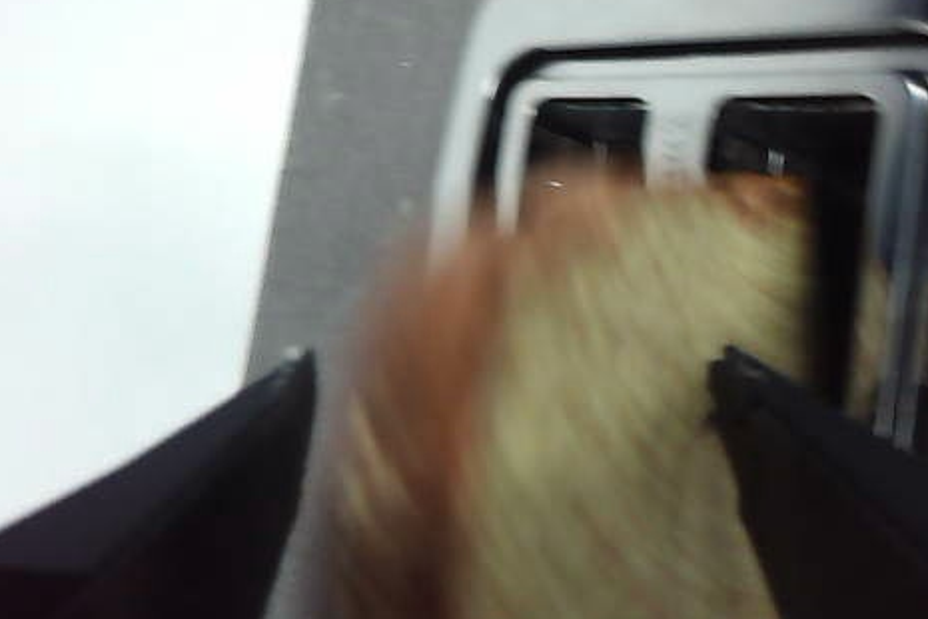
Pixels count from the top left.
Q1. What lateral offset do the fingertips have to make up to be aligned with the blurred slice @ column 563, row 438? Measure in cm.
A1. Right: 0.8 centimetres.

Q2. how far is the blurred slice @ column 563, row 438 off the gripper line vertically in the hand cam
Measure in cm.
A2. Down: 2.3 centimetres.

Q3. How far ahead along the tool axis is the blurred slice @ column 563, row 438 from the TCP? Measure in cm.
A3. ~1.8 centimetres.

